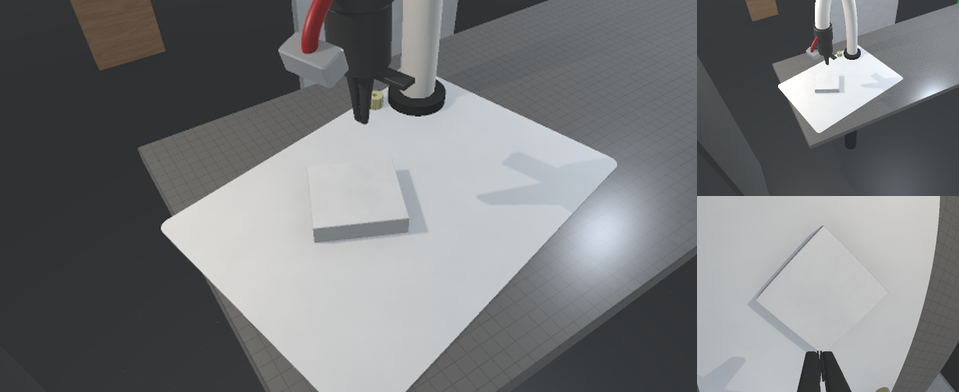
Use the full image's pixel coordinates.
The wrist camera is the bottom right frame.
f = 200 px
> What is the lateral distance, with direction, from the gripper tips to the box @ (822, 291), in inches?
right by 0.5
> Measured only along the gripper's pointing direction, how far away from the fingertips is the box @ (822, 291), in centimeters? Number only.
11.1
